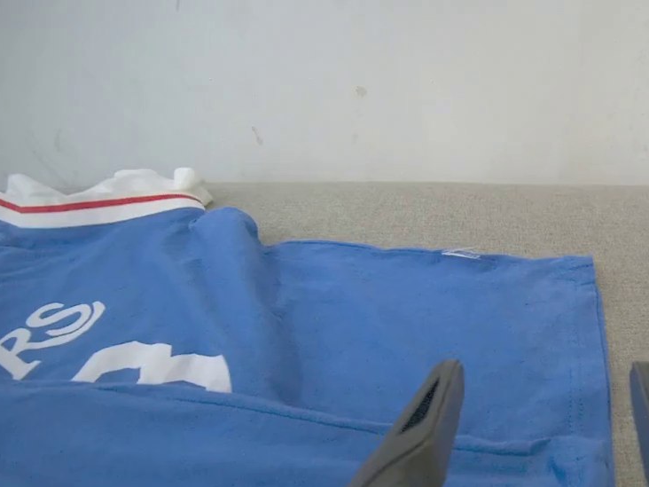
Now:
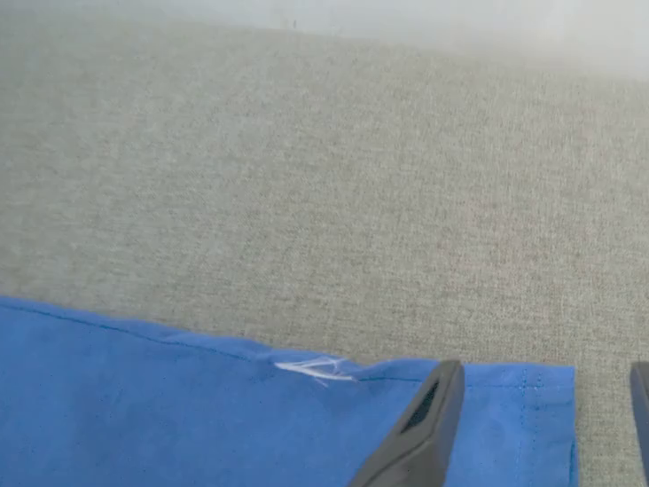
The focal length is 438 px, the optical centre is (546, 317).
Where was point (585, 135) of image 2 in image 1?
[594, 202]
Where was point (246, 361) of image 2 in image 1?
[439, 297]
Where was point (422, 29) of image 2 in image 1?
[468, 178]
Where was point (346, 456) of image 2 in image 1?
[506, 332]
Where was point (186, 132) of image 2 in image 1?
[367, 215]
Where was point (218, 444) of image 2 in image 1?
[434, 331]
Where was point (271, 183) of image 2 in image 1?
[424, 231]
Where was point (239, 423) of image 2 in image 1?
[443, 322]
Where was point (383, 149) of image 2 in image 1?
[481, 215]
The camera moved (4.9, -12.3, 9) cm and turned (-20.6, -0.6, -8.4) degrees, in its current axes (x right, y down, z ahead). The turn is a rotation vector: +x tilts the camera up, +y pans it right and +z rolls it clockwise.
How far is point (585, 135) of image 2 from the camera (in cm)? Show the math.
Same point in image 1: (594, 202)
Lens distortion: small
Corrected for the turn = (594, 202) rotated by (20.6, 0.6, 8.4) degrees = (640, 18)
Disparity in y = 18 − 135 = -117 px
Pixels from centre = 18 − 317 = -299 px
Depth = (focal length × move down − pixels from centre × move ahead) / disparity = (438 × (-12.3) − (-299) × 9) / (-117) = (-5387.4 − (-2691)) / (-117) = -2696.4 / (-117) = 23.0 cm
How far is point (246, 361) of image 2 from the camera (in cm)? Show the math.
Same point in image 1: (439, 297)
Lens distortion: small
Corrected for the turn = (439, 297) rotated by (20.6, 0.6, 8.4) degrees = (451, 113)
Disparity in y = 113 − 361 = -248 px
Pixels from centre = 113 − 317 = -204 px
Depth = (focal length × move down − pixels from centre × move ahead) / disparity = (438 × (-12.3) − (-204) × 9) / (-248) = (-5387.4 − (-1836)) / (-248) = -3551.4 / (-248) = 14.3 cm
